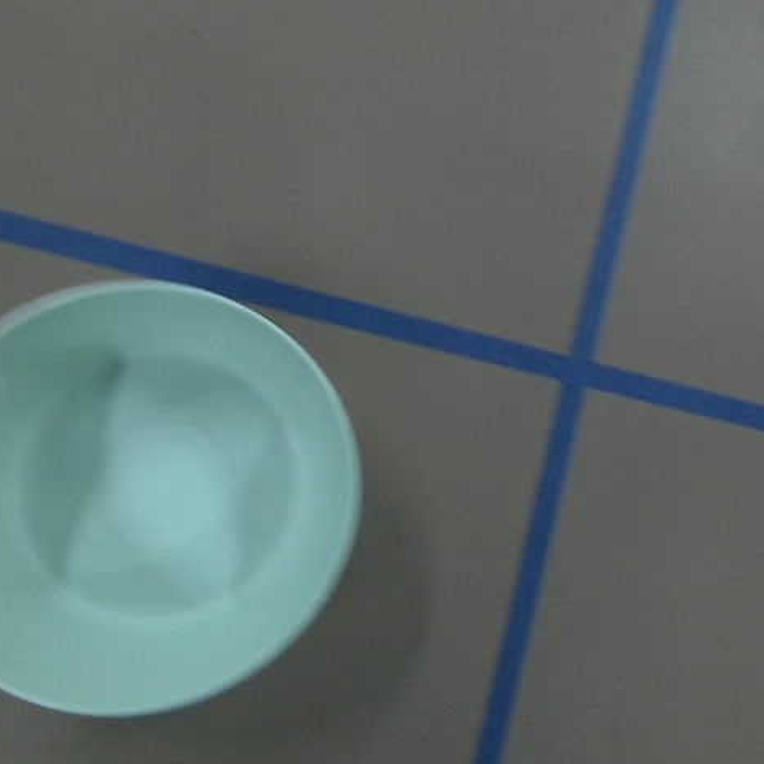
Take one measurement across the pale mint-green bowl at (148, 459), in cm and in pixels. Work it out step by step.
True size ≈ 11.8 cm
Edge pixels: (148, 282), (148, 711)
Apparent size = 711 − 282 = 429 px
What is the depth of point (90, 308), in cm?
21.7
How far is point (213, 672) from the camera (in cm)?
21.6
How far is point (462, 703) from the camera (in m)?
0.266
